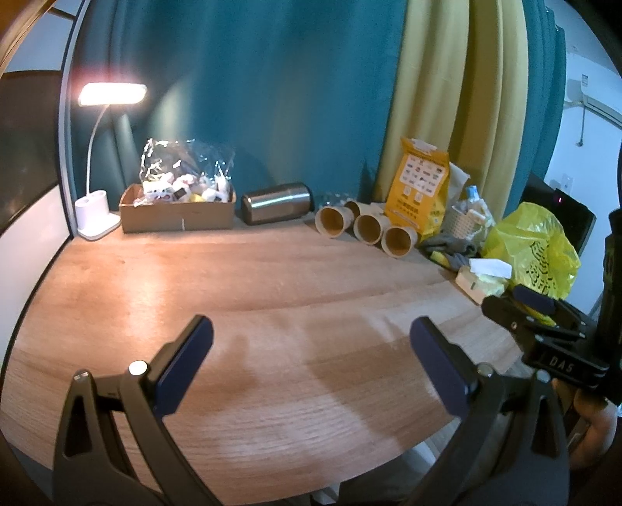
Looking through the camera, the wooden table located at x=271, y=295 is about 35.0 cm away.
The z-distance from the camera to the steel tumbler located at x=277, y=202 is 52.4 cm.
The distance between the lens and the surface at x=176, y=334 is 25.0 cm.
The distance between the camera and the surface at x=506, y=192 comes out to 68.4 cm.
In camera coordinates, the surface at x=257, y=450 has a depth of 16.1 cm.
The camera is separated from the surface at x=394, y=424 by 20.1 cm.
In camera coordinates, the surface at x=350, y=329 has a depth of 32.0 cm.
The distance between the camera and the surface at x=224, y=194 comes out to 49.2 cm.
